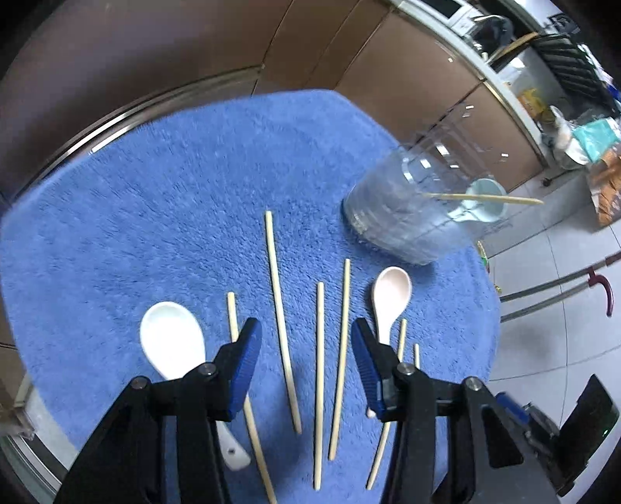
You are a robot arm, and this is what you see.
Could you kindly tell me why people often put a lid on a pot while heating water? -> A lid traps heat, so the water boils sooner and less energy is used.
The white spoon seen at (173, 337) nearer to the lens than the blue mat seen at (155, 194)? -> yes
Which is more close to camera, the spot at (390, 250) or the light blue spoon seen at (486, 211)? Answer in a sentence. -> The light blue spoon seen at (486, 211) sits closer.
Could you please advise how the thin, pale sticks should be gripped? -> Gently, near the middle
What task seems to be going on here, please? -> Tidying utensils into a clear container
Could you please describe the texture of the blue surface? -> Soft and fuzzy, like a towel
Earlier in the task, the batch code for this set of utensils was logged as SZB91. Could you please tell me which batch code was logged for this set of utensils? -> SZB91
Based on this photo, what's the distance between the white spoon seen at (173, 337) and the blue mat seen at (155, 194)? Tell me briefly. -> Just about 0.125 metres.
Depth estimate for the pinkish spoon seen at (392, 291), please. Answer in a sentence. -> The depth is 0.224 metres.
